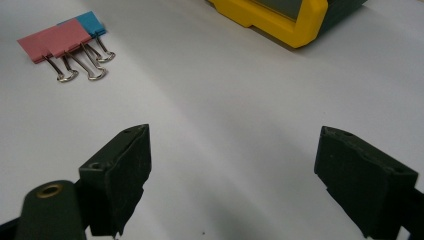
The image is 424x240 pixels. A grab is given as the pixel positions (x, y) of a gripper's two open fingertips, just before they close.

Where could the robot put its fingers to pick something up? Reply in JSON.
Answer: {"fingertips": [[18, 59], [101, 38]]}

